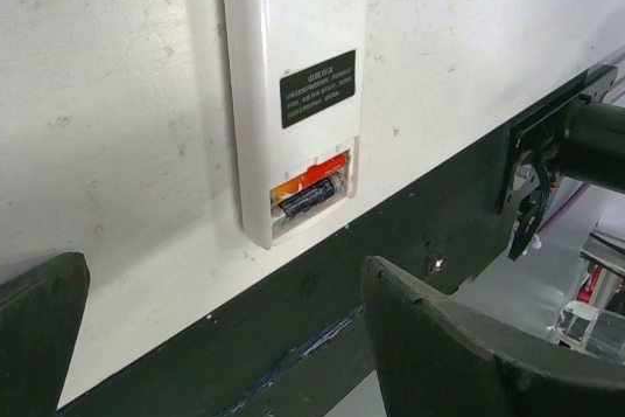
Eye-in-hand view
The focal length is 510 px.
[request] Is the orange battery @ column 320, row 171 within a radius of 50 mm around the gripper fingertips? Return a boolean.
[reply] False
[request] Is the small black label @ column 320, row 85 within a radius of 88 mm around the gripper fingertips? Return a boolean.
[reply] True
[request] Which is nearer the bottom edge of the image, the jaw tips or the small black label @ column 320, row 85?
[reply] The jaw tips
